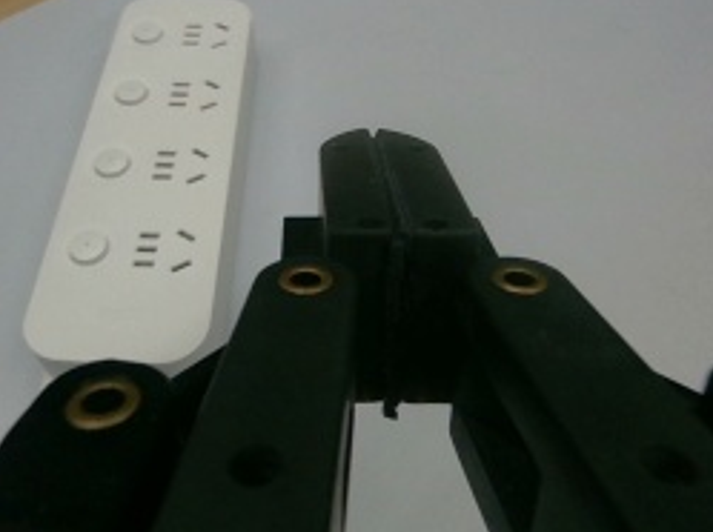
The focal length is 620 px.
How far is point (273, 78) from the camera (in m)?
0.344
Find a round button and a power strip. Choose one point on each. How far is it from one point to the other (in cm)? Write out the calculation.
Round button: pixel (90, 244), depth ~ 23.8 cm
Power strip: pixel (130, 298), depth ~ 22.7 cm
Difference in the image plane ~ 2.7 cm
Depth difference = 23.8 - 22.7 = 1.1 cm
Straight-line distance = sqrt(difference in the image plane**2 + depth difference**2) = sqrt(2.7**2 + 1.1**2) = 2.9 cm
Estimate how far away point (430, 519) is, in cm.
21.6
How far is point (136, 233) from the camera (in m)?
0.243
